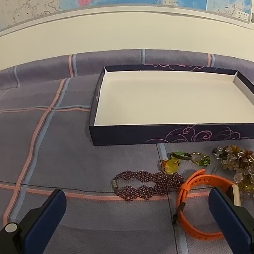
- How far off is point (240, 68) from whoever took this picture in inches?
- around 15.1 inches
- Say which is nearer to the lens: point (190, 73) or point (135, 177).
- point (135, 177)
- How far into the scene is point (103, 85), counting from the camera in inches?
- around 12.5 inches
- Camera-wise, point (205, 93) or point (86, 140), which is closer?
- point (86, 140)
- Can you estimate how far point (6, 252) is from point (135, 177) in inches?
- around 5.8 inches
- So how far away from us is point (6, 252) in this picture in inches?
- around 1.8 inches
